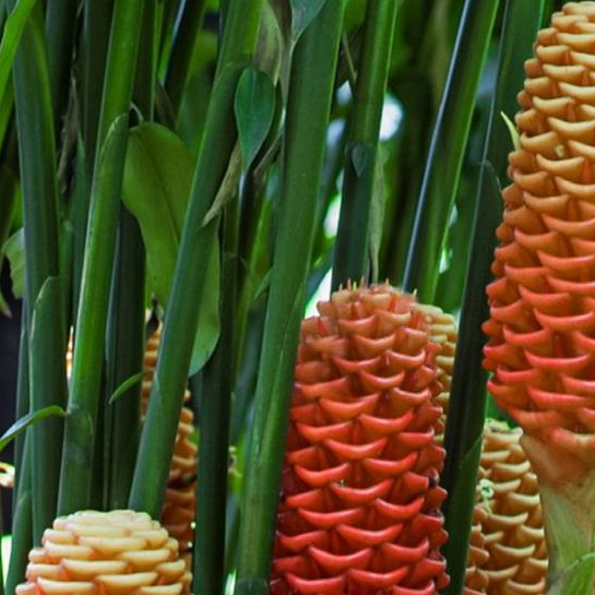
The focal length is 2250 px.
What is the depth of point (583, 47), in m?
0.963
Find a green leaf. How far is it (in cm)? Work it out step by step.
Pixel: (165, 221)
Edges: (141, 125), (203, 363)
Apparent span = sqrt((203 - 141)^2 + (363 - 125)^2) = 246 px
Actual span: about 11.4 cm
Depth = focal length * actual span / apparent span = 2250 * 11.4 / 246 = 104.3 cm
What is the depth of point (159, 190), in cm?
105.0
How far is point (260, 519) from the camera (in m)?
0.959
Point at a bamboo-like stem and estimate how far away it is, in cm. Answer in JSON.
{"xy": [257, 552], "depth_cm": 95.8}
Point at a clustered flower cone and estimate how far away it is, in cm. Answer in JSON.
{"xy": [360, 568], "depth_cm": 93.5}
